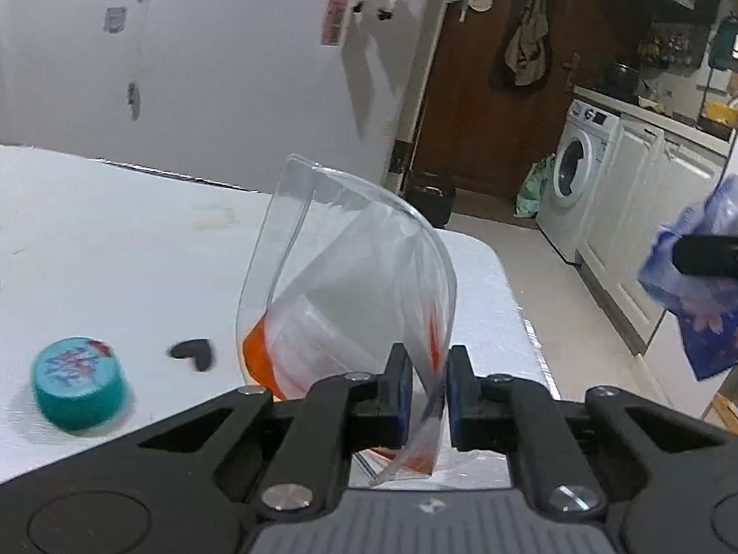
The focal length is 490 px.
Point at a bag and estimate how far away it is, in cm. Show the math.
Pixel: (527, 203)
Edges: (522, 217), (546, 156)
Span in the image = sqrt((546 - 522)**2 + (217 - 156)**2) = 66 px
Actual span ~ 42.4 cm
Depth = focal length * actual span / span in the image = 490 * 42.4 / 66 = 314.8 cm
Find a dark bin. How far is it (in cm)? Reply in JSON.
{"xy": [430, 191], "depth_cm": 251.8}
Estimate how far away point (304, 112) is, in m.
0.949
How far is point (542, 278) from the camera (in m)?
2.376
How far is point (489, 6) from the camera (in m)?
2.780
